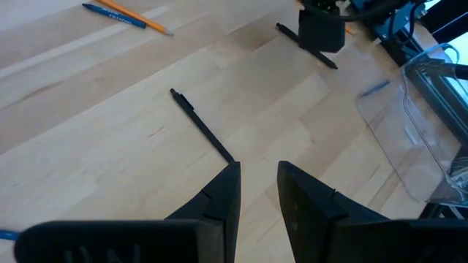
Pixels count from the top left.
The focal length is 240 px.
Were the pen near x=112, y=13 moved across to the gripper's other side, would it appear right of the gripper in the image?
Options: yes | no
yes

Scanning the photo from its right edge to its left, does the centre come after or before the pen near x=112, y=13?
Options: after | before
before

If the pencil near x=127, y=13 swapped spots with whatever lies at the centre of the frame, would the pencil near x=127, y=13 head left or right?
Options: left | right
right

